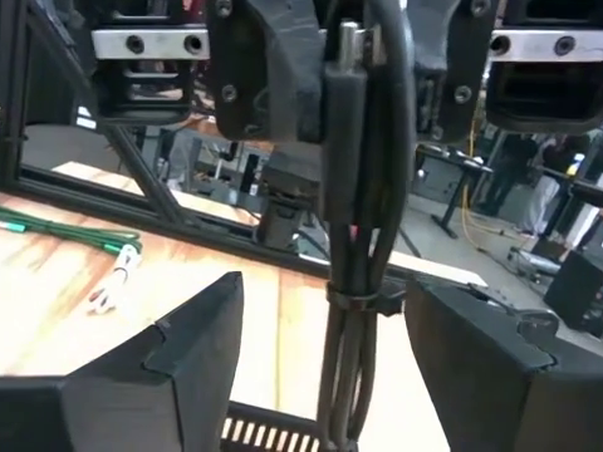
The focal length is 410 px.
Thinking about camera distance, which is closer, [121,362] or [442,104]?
[121,362]

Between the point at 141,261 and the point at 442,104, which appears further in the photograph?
the point at 141,261

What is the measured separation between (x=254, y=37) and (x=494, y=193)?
4.657m

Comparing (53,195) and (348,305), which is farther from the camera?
(53,195)

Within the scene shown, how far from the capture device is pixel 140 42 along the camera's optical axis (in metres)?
0.141

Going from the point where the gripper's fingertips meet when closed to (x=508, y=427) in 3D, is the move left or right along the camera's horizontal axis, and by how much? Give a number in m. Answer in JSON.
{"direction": "right", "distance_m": 0.025}

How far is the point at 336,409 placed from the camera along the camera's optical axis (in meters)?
0.101

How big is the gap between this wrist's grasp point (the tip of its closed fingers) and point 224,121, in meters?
0.064

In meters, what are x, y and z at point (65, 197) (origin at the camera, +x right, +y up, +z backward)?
(-0.297, 0.036, -0.505)

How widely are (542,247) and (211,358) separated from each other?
4.176 m

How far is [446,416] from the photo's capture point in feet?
0.278

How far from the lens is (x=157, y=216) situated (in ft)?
1.739

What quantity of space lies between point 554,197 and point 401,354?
13.073ft

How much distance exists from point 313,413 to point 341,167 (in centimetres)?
30.1

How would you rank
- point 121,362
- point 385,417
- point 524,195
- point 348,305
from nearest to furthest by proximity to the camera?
point 121,362 < point 348,305 < point 385,417 < point 524,195

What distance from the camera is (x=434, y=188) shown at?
4.373m

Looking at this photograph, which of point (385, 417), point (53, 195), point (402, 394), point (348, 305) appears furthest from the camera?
point (53, 195)

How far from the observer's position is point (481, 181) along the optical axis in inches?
168.91

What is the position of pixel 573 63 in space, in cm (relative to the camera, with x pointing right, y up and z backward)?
(9.5, 5.7, -14.2)

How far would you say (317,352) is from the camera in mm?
404

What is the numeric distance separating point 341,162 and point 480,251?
13.224ft

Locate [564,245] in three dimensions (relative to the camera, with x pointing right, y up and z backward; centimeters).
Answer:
(226.6, -16.7, -354.2)

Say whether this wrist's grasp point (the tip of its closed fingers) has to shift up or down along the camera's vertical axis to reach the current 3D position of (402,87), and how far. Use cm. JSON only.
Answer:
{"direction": "up", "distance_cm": 3.9}

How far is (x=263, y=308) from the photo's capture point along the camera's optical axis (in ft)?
1.465

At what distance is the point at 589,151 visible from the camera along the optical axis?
142.27 inches

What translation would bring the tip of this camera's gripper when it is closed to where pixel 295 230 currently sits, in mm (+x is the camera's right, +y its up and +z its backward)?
(-16, 12, -436)
